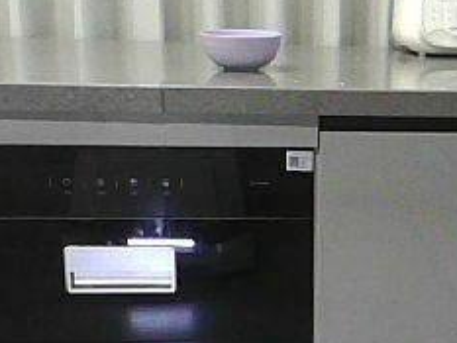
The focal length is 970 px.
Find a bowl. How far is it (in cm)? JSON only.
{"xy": [244, 49], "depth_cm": 154.0}
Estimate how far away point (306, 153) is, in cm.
147.1
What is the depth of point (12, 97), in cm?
138.9
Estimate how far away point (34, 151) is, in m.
1.428
